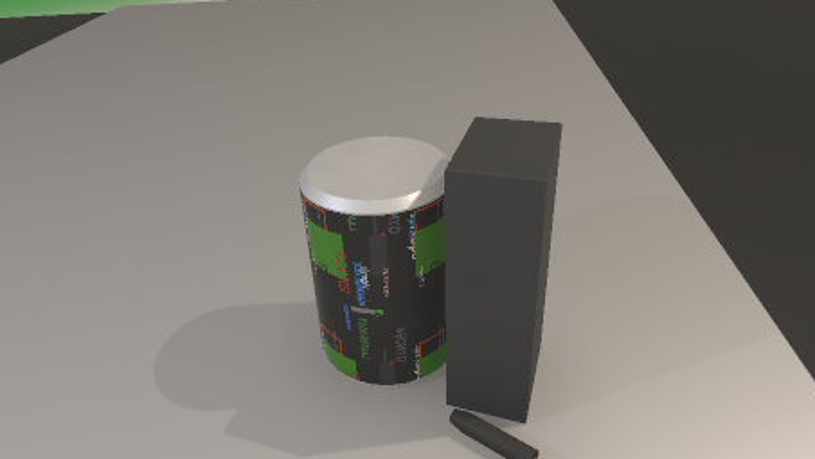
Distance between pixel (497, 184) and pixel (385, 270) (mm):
69 mm
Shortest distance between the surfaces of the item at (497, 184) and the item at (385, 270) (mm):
5 mm
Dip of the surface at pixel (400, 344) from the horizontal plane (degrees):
90°
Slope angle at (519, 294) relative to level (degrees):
90°
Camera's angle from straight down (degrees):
57°
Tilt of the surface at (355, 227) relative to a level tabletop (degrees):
90°
